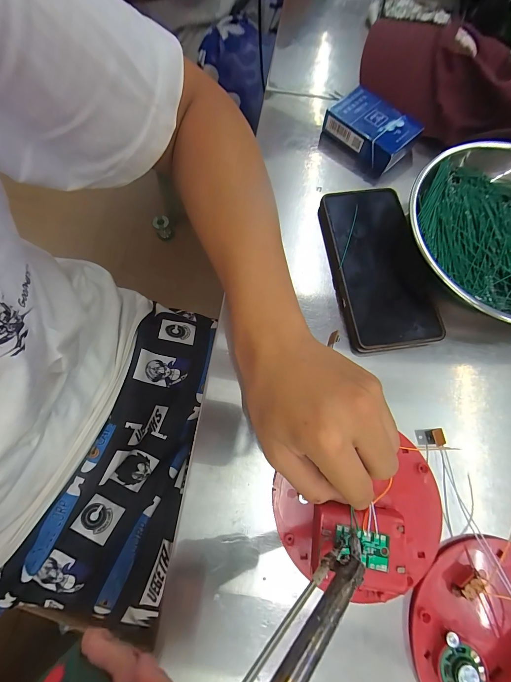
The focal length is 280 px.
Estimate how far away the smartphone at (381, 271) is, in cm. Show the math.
Edge pixels: (353, 190), (400, 349)
Physical size across the line of sight ≈ 15.2 cm
Apparent size = √((400 - 353)² + (349 - 190)²) = 166 px
Depth = focal length · physical size / apparent size = 280 · 15.2 / 166 = 25.6 cm
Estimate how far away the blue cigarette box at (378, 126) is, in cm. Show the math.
Edge pixels: (338, 100), (401, 159)
Physical size across the line of sight ≈ 9.2 cm
Apparent size = √((401 - 338)² + (159 - 100)²) = 86 px
Depth = focal length · physical size / apparent size = 280 · 9.2 / 86 = 30.0 cm
